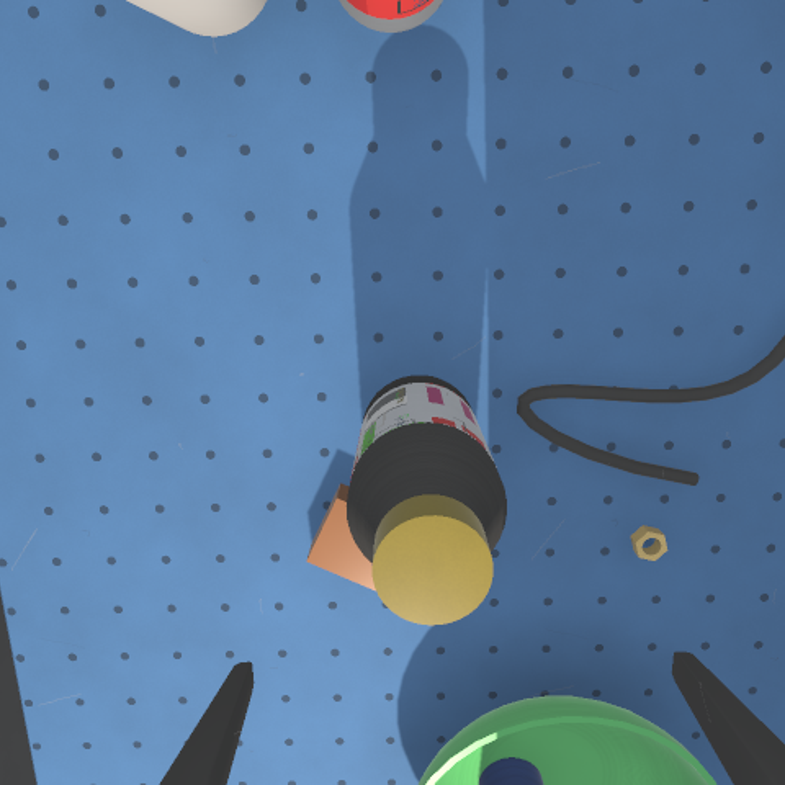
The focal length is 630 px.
How far left or right of the fingertips is the spot at <749, 20>? (in mm) Return JSON. Use signs: + is left. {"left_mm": -121}
Which gripper-frame move puts the fingers right at the bottle at <426, 501>? (in mm) Return JSON. Count left and down and forward as positive. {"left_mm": 3, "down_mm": -3, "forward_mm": 59}
The nut at <653, 550> left of the gripper? Return JSON. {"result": false}
The spot at <784, 638> — left of the gripper or not? Return JSON. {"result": false}
In the wrist cam, what up/down offset separates the end effector's pointing axis from the spot at <128, 46>? (in mm) Return JSON. Use signs: + is down. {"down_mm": -135}
From the end effector's own viewpoint, up or down to point at the spot at <749, 20>? Return JSON. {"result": "up"}
